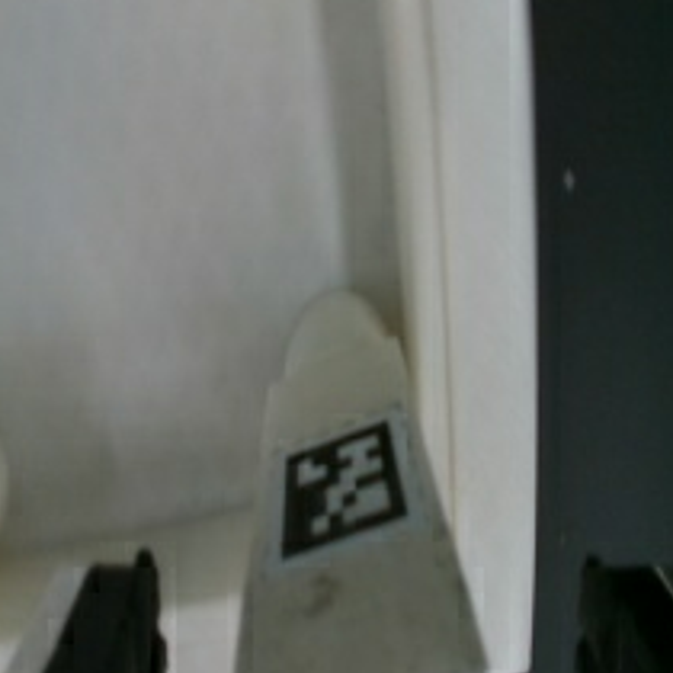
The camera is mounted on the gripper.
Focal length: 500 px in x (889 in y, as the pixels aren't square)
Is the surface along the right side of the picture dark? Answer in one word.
Yes

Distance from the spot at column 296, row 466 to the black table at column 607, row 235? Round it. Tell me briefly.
Close to 4 inches.

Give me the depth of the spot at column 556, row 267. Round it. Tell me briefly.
I'd estimate 6 inches.

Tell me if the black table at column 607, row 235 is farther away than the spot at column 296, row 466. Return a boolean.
True

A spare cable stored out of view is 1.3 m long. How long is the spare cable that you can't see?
1.3 m

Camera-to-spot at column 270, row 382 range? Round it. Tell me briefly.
Approximately 6 inches.

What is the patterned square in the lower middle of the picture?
A black-and-white fiducial marker

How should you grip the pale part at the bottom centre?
Firmly, by its opposite sides

